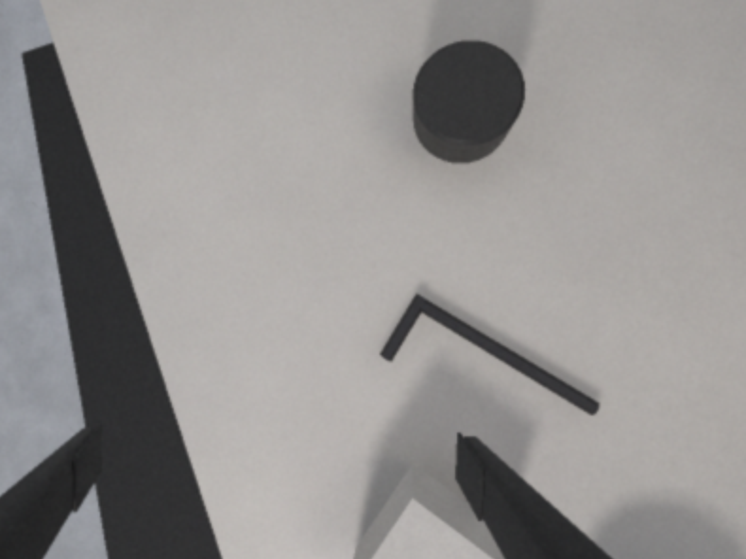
The hex key located at column 488, row 346 sits 13.3 cm from the gripper's fingertips.
The lateral and vertical move bringing the gripper in line with the cylinder located at column 467, row 101 is 6.3 cm to the right and 7.8 cm up.
The left-right offset of the spot at pixel column 135, row 176 with respect to the end effector is 6.5 cm to the left.
Pointing the fingers straight at the spot at pixel column 282, row 221 calls for a shift of 0.0 cm to the right and 3.3 cm up.
